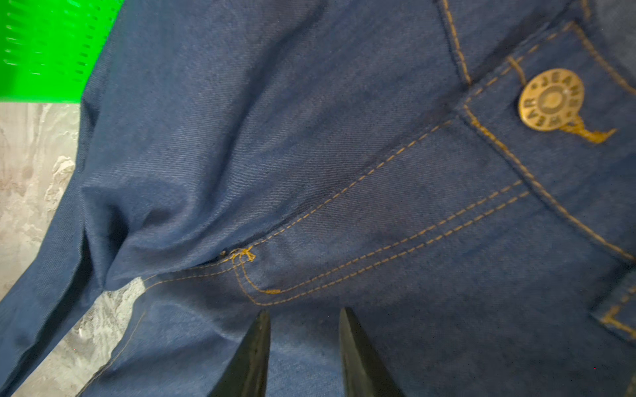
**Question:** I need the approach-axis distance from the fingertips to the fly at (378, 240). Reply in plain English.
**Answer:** Looks like 35 millimetres.

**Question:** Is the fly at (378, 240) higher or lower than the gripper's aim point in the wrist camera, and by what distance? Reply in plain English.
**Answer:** Estimate: 13 millimetres up.

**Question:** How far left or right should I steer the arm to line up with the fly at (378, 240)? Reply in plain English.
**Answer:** Around 42 millimetres to the right.

